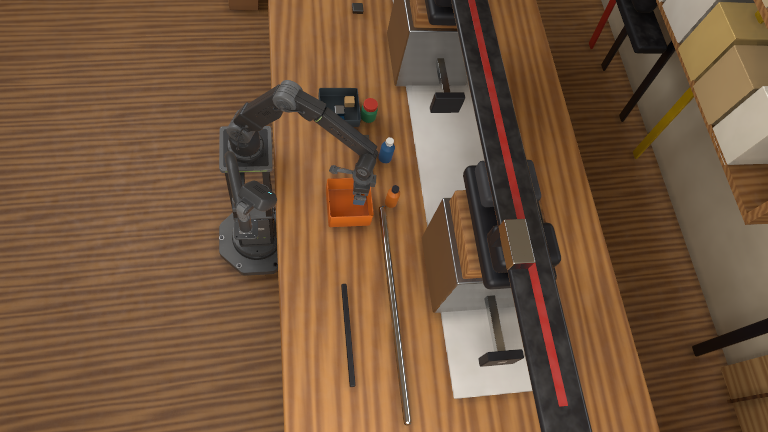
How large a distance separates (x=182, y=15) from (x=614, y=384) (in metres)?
3.079

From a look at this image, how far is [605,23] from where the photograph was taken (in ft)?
11.913

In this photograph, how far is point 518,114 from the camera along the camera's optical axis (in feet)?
8.234

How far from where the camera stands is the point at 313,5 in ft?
8.518

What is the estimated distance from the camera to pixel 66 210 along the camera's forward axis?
2.861m

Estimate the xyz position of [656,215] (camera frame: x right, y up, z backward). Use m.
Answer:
(1.602, 0.003, -3.376)

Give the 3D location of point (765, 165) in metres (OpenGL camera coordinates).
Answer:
(1.665, 0.220, -2.506)

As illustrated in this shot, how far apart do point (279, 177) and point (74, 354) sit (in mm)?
1315

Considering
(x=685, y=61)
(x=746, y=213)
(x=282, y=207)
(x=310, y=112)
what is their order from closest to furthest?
(x=310, y=112), (x=282, y=207), (x=746, y=213), (x=685, y=61)

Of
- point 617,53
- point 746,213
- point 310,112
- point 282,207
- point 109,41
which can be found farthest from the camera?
point 617,53

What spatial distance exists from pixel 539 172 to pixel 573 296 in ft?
1.764

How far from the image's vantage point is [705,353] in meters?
2.952

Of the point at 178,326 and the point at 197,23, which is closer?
the point at 178,326

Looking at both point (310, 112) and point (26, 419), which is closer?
point (310, 112)

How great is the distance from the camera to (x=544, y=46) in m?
2.702

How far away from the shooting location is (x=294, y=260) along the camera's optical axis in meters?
2.078

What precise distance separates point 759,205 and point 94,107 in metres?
3.277

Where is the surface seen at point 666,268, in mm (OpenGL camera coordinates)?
(1592, -296, -3235)

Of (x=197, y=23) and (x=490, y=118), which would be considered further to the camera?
(x=197, y=23)

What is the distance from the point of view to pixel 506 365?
202.0cm

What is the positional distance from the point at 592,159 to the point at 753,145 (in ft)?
3.824

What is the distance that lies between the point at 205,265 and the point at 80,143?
965mm

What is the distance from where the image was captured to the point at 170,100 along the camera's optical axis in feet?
10.540
